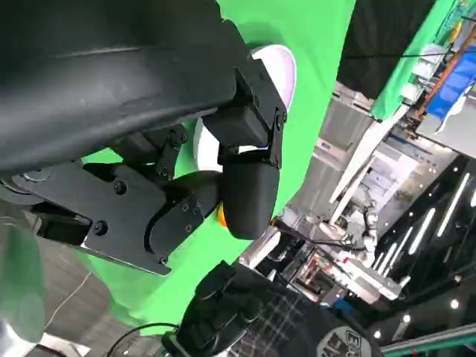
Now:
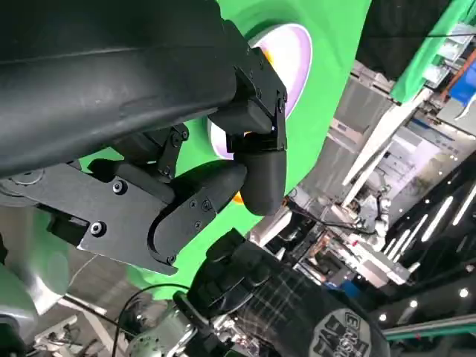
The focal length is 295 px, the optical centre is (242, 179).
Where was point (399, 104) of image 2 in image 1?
[380, 121]
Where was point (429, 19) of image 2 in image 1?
[402, 41]
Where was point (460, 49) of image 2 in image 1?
[433, 68]
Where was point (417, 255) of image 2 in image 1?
[406, 268]
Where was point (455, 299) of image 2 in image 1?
[447, 311]
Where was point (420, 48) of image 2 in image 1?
[396, 68]
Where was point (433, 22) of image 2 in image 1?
[406, 43]
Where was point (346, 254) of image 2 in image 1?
[336, 272]
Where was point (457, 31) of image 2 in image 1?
[428, 51]
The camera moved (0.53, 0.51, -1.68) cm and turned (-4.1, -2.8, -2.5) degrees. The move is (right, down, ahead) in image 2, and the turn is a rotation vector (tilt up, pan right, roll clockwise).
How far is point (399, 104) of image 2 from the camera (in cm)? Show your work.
In image 1: (380, 121)
Lens distortion: small
Corrected for the turn = (380, 121) rotated by (4.1, 2.8, 2.5) degrees = (403, 104)
Disparity in x = 403 - 399 = 4 px, too small to triangulate
Depth ≈ 113.6 cm
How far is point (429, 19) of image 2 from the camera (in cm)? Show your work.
In image 1: (402, 41)
Lens distortion: small
Corrected for the turn = (402, 41) rotated by (4.1, 2.8, 2.5) degrees = (434, 18)
Disparity in x = 434 - 429 = 5 px, too small to triangulate
Depth ≈ 85.0 cm
